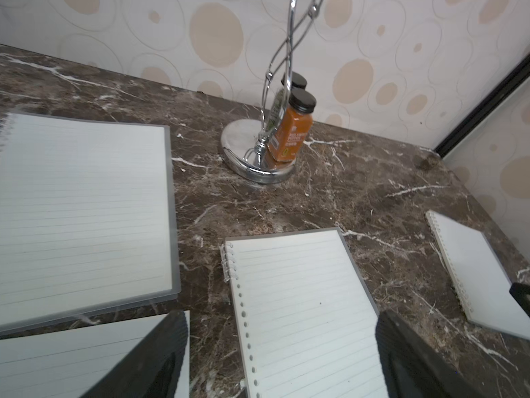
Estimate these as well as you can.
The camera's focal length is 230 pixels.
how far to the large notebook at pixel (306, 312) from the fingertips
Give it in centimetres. 20.1
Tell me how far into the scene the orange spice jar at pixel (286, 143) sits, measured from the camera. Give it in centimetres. 36.5
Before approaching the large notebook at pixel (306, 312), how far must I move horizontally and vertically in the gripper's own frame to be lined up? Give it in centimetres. 3.2 right, 15.6 down
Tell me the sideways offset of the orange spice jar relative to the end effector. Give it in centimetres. 1.0 right
